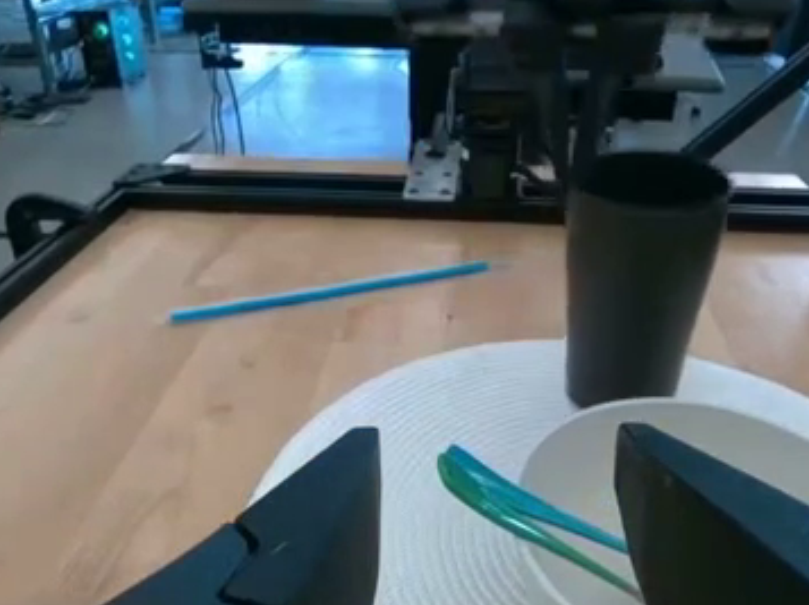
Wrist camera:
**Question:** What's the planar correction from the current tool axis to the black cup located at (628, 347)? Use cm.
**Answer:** Right: 9.7 cm, then down: 9.0 cm

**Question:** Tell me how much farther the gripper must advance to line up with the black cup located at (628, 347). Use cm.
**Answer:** 26.5 cm

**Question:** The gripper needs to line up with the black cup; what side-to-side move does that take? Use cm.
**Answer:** Right: 9.7 cm

